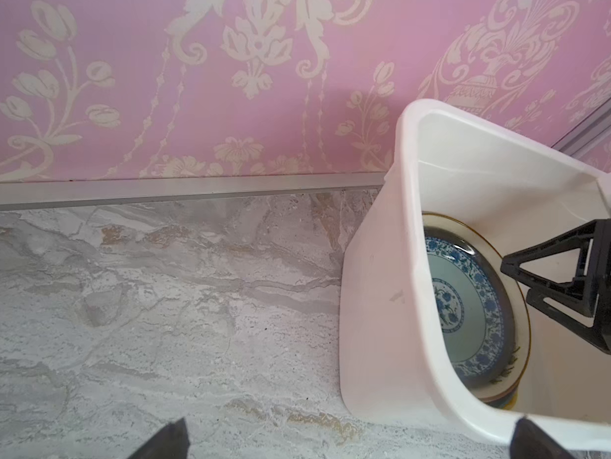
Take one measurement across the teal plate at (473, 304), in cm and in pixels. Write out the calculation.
Real size ≈ 14.0 cm
Edge pixels: (460, 237), (488, 381)
Size in the image = √((488 - 460)² + (381 - 237)²) = 147 px
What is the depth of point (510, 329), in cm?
34.0
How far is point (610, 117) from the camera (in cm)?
56.4
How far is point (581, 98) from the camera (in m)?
0.527
